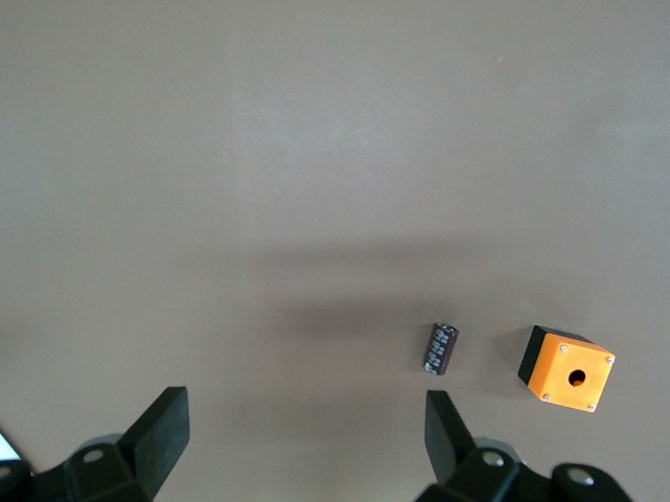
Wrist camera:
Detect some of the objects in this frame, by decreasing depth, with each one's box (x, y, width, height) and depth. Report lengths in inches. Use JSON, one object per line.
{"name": "black cylindrical capacitor", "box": [424, 323, 36, 52], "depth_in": 20.3}
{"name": "orange and black box", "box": [518, 325, 98, 87], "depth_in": 19.1}

